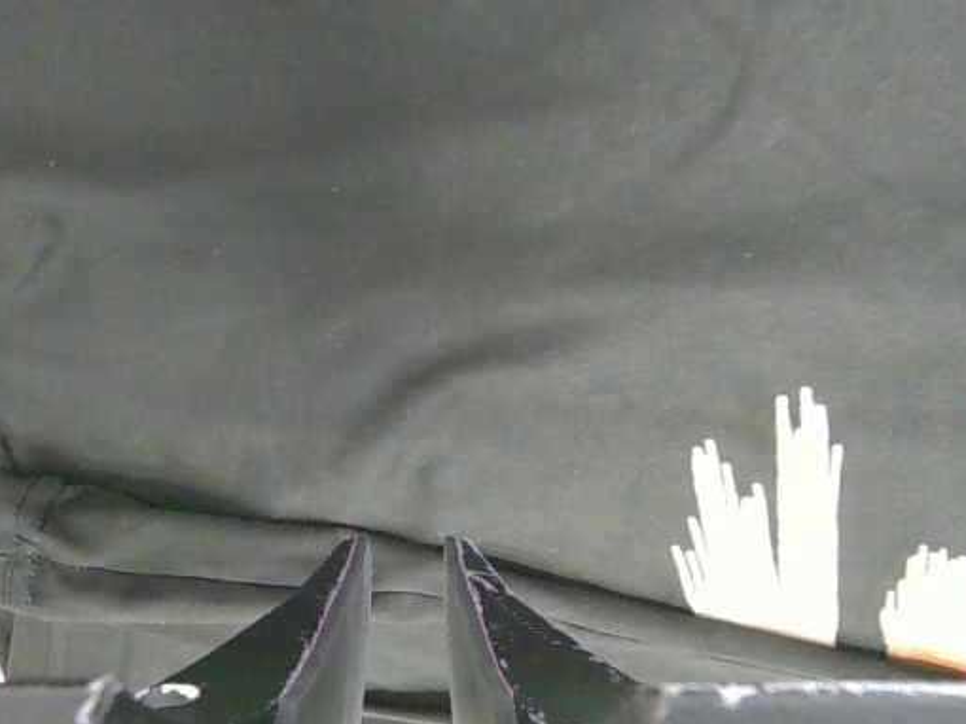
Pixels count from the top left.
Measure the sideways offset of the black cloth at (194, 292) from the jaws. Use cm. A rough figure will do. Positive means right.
-5

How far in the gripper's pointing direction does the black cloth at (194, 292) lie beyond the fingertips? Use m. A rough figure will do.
0.05

